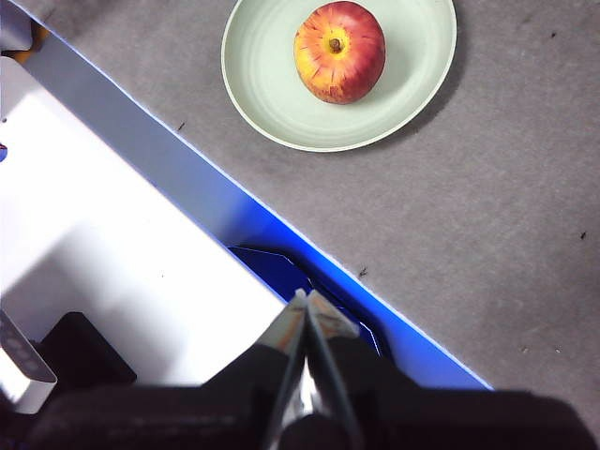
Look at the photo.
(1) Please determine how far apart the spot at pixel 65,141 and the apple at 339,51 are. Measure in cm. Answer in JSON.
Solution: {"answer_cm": 29.2}
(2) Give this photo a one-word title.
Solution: Apple
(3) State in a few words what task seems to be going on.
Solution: Possibly picking or placing fruit
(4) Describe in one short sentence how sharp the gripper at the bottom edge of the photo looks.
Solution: The gripper looks blurry and out of focus.
